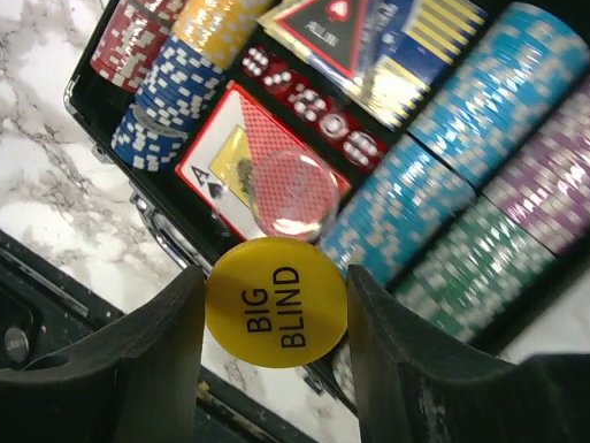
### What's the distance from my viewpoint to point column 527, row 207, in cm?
17.7

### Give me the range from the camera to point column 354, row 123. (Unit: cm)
22.9

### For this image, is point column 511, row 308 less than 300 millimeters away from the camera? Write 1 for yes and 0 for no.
1

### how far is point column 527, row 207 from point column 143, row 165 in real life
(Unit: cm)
20.5

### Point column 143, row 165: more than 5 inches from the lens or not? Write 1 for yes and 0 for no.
1

